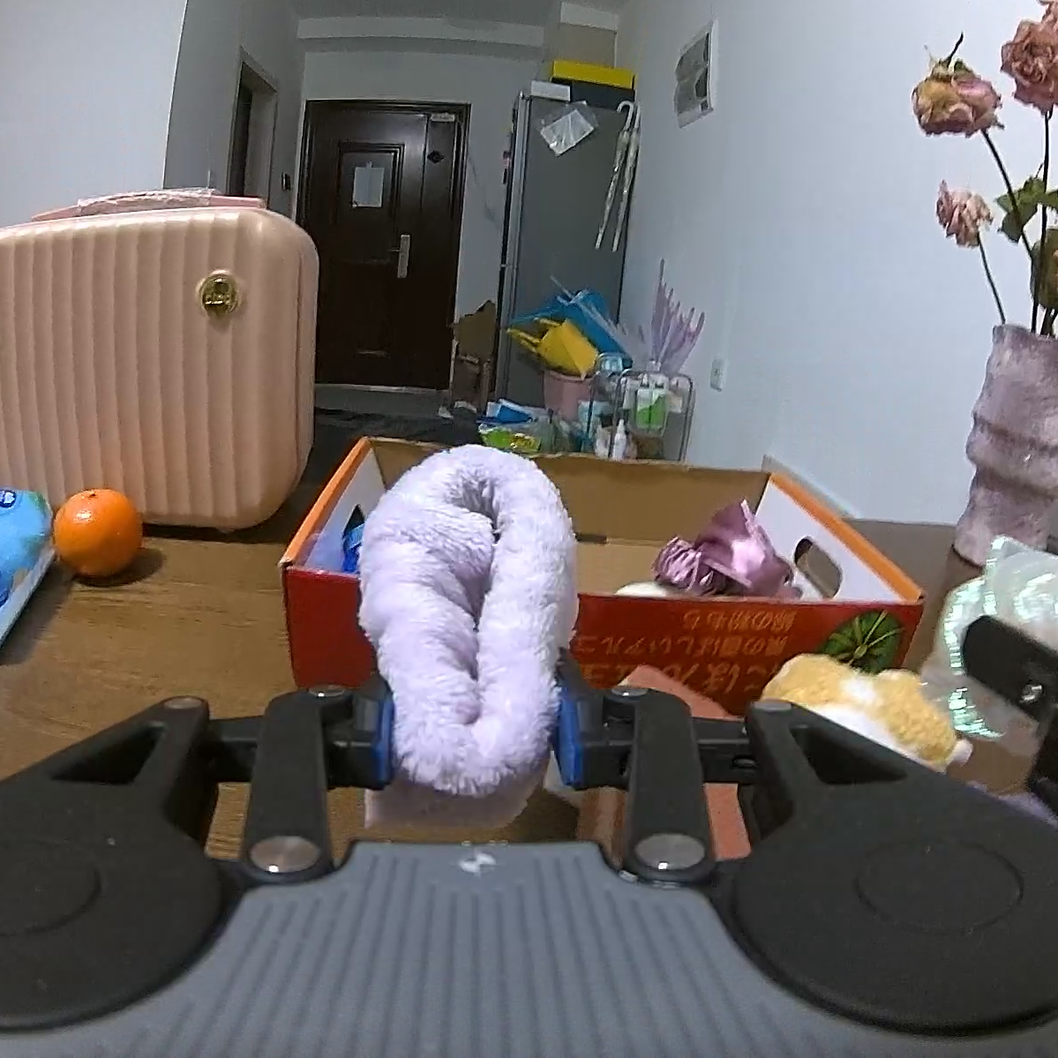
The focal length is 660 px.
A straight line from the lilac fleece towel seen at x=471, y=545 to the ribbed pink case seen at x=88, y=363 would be 38.7 cm long.
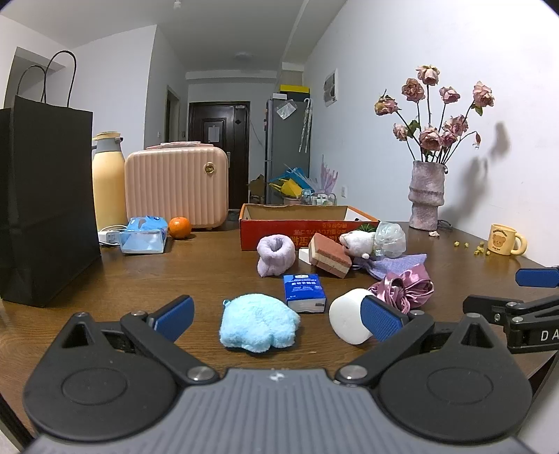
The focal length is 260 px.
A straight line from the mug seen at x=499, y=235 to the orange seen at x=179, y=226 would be 91.0 cm long.
